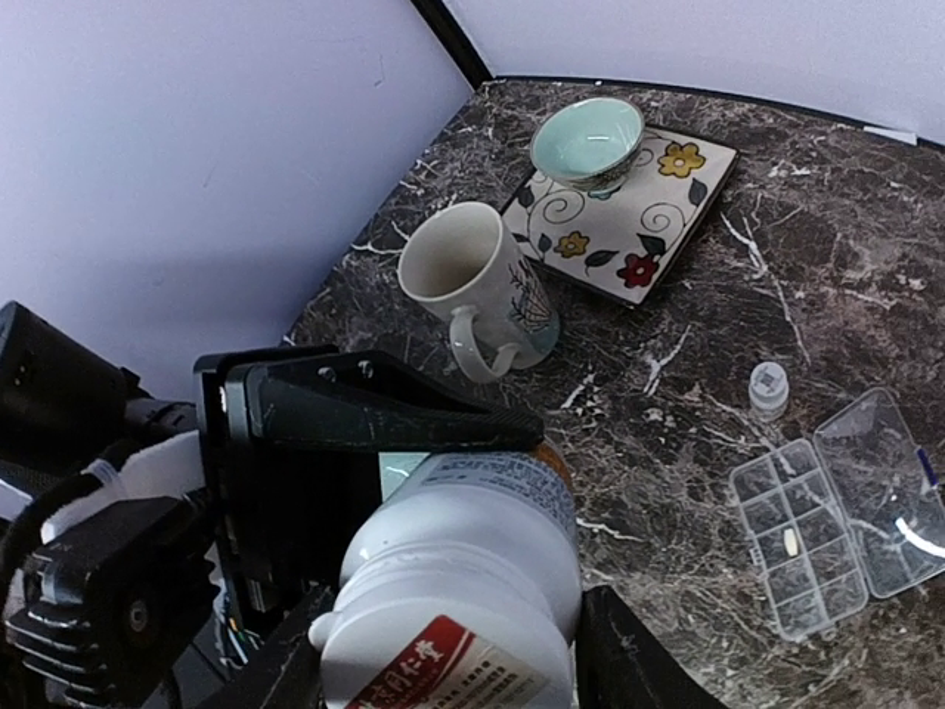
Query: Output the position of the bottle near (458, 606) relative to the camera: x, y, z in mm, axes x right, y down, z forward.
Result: (0, 34, 63)
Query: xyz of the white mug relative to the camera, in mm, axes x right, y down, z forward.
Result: (25, -53, 352)
